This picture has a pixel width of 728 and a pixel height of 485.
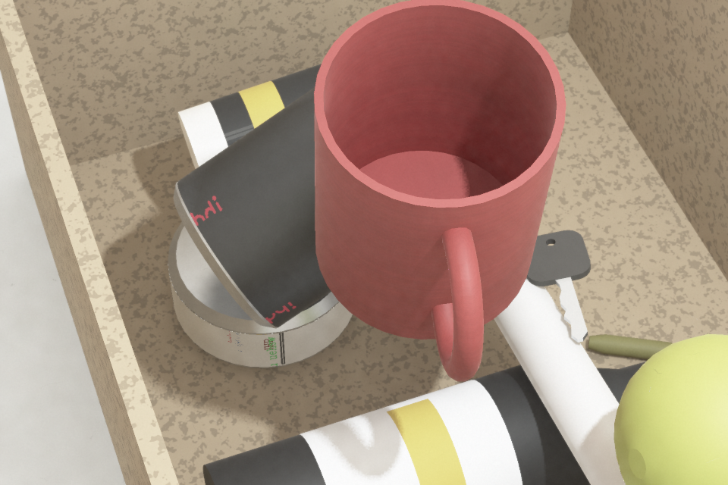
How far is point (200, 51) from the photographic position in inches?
30.07

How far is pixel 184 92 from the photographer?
30.74 inches

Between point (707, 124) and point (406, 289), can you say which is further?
point (707, 124)

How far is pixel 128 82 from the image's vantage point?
0.762 meters

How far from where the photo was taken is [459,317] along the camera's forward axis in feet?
1.672

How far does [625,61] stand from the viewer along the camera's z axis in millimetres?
790

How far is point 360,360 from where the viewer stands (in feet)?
2.362

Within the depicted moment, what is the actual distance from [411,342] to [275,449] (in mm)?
118

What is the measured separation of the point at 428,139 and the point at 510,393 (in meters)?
0.108

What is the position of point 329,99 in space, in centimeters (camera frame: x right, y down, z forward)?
(-1.2, -4.9, 54.6)

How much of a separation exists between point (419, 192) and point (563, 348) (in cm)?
8.3

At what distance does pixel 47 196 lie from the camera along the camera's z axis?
24.80 inches

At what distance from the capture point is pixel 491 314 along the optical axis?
0.587 metres

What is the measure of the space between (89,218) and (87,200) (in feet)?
0.038

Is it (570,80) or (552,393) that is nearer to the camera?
(552,393)

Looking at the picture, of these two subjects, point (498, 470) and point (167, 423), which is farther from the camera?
point (167, 423)

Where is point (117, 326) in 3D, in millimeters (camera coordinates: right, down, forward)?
(-81, 28, 527)
